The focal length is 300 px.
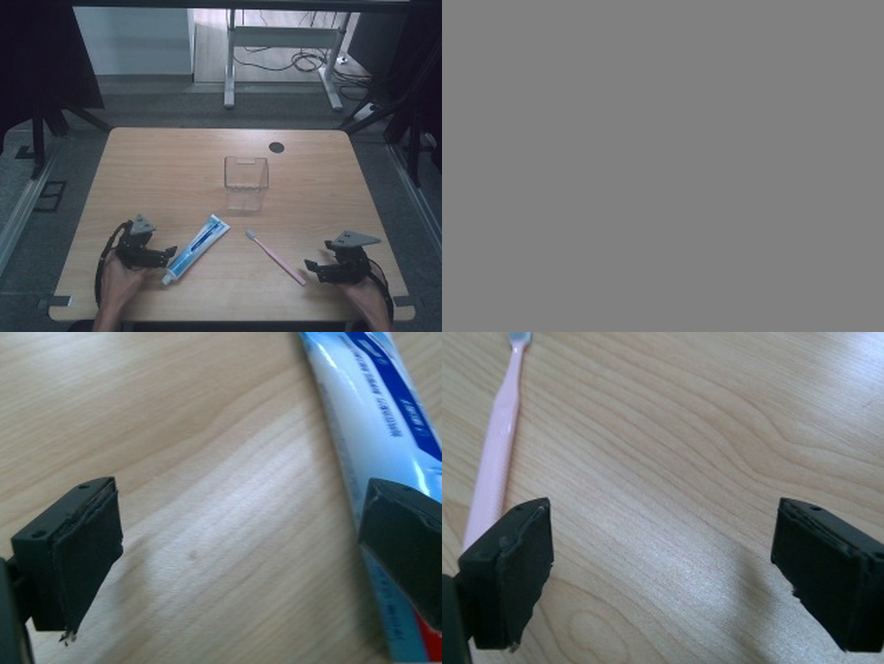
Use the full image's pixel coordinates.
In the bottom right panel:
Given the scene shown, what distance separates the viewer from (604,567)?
11.6 centimetres

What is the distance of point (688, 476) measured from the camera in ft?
0.45

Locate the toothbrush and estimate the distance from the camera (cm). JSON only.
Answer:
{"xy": [496, 450], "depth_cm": 13.8}

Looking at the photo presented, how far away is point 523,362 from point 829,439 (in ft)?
0.56

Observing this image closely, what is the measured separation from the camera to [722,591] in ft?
0.37

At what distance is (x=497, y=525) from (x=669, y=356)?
5.68 inches

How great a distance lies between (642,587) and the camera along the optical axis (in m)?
0.11

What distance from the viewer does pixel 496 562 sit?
0.192 ft

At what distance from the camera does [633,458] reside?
0.14 metres

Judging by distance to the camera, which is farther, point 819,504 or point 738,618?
point 819,504

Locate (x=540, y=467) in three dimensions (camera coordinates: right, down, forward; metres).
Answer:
(-0.057, -0.015, 0.136)

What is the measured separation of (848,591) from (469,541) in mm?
129

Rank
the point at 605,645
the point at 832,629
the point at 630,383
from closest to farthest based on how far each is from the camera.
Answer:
1. the point at 832,629
2. the point at 605,645
3. the point at 630,383

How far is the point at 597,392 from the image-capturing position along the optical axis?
0.16m

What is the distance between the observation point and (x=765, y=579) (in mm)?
117

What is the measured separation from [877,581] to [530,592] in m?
0.08

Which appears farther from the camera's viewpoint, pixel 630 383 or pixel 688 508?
pixel 630 383

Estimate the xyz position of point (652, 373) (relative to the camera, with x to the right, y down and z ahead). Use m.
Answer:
(-0.006, -0.069, 0.168)
